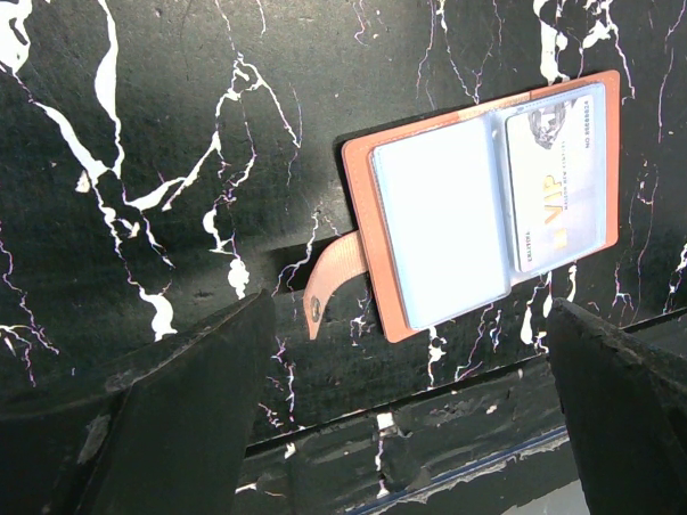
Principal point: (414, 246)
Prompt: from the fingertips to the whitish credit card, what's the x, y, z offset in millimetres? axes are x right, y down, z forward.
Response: 74, -75, 100

